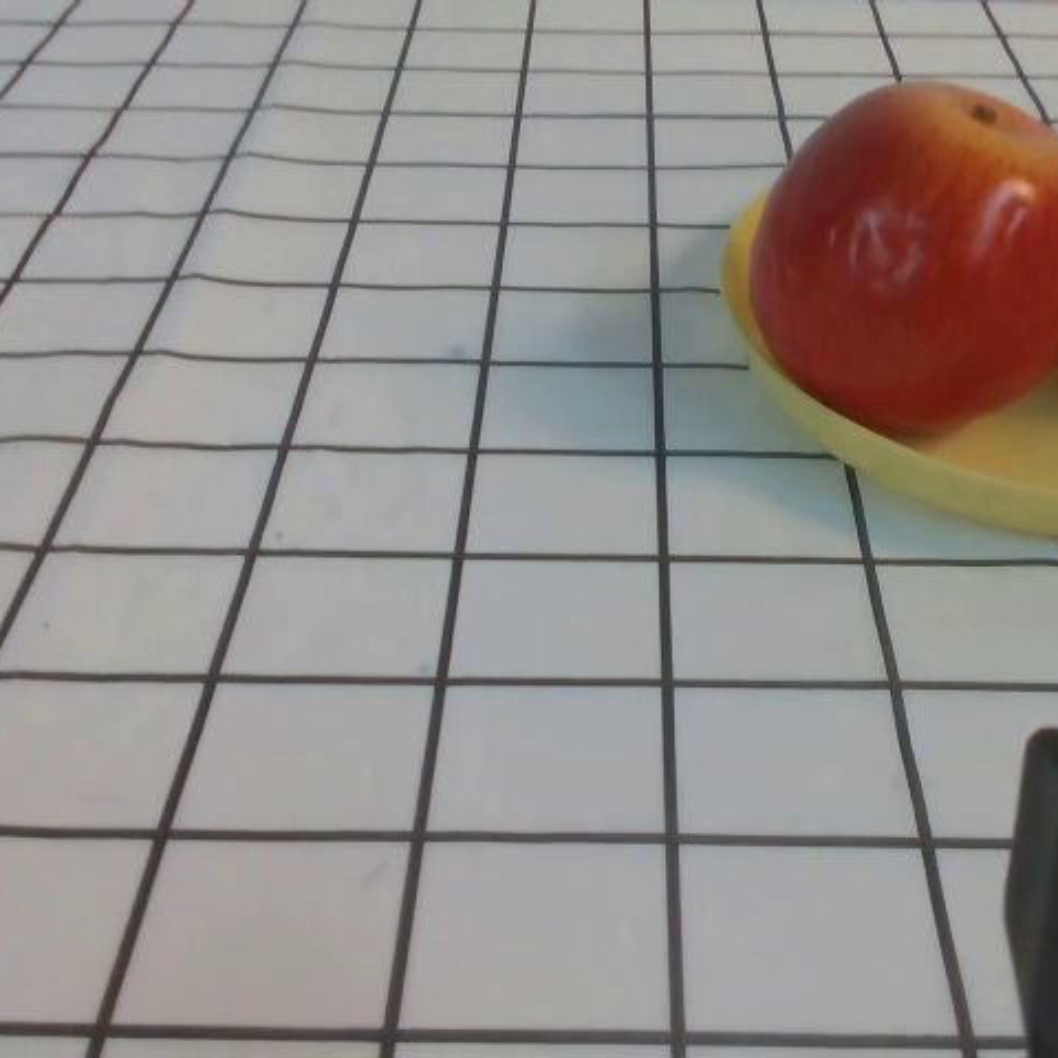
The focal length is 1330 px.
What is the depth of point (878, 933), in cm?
24.0
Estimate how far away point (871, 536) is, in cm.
32.0
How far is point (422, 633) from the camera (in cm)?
29.6
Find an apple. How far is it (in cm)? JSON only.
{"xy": [924, 247], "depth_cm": 29.4}
